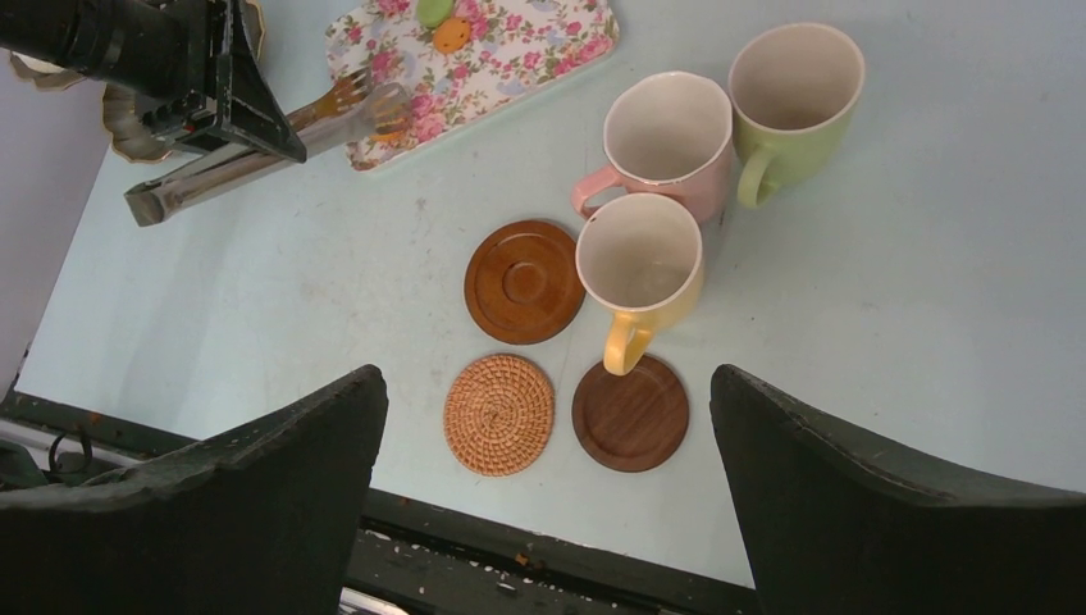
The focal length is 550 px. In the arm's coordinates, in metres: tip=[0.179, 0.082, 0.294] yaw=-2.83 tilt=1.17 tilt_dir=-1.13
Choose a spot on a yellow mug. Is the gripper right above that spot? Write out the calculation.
Yellow mug: at (639, 244)
Where the gripper would land: (667, 427)
Error right in the picture ~ -0.007 m
Error up in the picture ~ 0.129 m
Picture right, in the arm's axes = (cos(yaw), sin(yaw)) = (cos(-2.83), sin(-2.83)) = (-0.952, -0.307)
Picture up, in the arm's axes = (-sin(yaw), cos(yaw)) = (0.307, -0.952)
Move = error right * picture right + error up * picture up = -0.007 * (-0.952, -0.307) + 0.129 * (0.307, -0.952) = (0.046, -0.121) m
New position = tip + move = (0.179, 0.082) + (0.046, -0.121) = (0.225, -0.039) m
Distance to move = sqrt(0.046**2 + (-0.121)**2) = 0.129 m
Lined up (within 0.02 m)? 0.129 >= 0.02, so no
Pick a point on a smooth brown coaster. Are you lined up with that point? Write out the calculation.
Smooth brown coaster: at (632, 409)
Where the gripper would land: (667, 427)
Error right in the picture ~ -0.026 m
Error up in the picture ~ 0.015 m
Picture right, in the arm's axes = (cos(yaw), sin(yaw)) = (cos(-2.83), sin(-2.83)) = (-0.952, -0.307)
Picture up, in the arm's axes = (-sin(yaw), cos(yaw)) = (0.307, -0.952)
Move = error right * picture right + error up * picture up = -0.026 * (-0.952, -0.307) + 0.015 * (0.307, -0.952) = (0.029, -0.006) m
New position = tip + move = (0.179, 0.082) + (0.029, -0.006) = (0.208, 0.076) m
Distance to move = sqrt(0.029**2 + (-0.006)**2) = 0.030 m
Lined up (within 0.02 m)? 0.030 >= 0.02, so no
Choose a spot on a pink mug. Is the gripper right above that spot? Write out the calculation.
Pink mug: at (669, 115)
Where the gripper would land: (667, 427)
Error right in the picture ~ 0.023 m
Error up in the picture ~ 0.210 m
Picture right, in the arm's axes = (cos(yaw), sin(yaw)) = (cos(-2.83), sin(-2.83)) = (-0.952, -0.307)
Picture up, in the arm's axes = (-sin(yaw), cos(yaw)) = (0.307, -0.952)
Move = error right * picture right + error up * picture up = 0.023 * (-0.952, -0.307) + 0.210 * (0.307, -0.952) = (0.043, -0.207) m
New position = tip + move = (0.179, 0.082) + (0.043, -0.207) = (0.222, -0.125) m
Distance to move = sqrt(0.043**2 + (-0.207)**2) = 0.211 m
Lined up (within 0.02 m)? 0.211 >= 0.02, so no
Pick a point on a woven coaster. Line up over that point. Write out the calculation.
Woven coaster: at (500, 402)
Where the gripper would land: (667, 427)
Error right in the picture ~ -0.134 m
Error up in the picture ~ 0.023 m
Picture right, in the arm's axes = (cos(yaw), sin(yaw)) = (cos(-2.83), sin(-2.83)) = (-0.952, -0.307)
Picture up, in the arm's axes = (-sin(yaw), cos(yaw)) = (0.307, -0.952)
Move = error right * picture right + error up * picture up = -0.134 * (-0.952, -0.307) + 0.023 * (0.307, -0.952) = (0.135, 0.019) m
New position = tip + move = (0.179, 0.082) + (0.135, 0.019) = (0.314, 0.101) m
Distance to move = sqrt(0.135**2 + 0.019**2) = 0.136 m
Lined up before the move (within 0.02 m)? 0.136 >= 0.02, so no
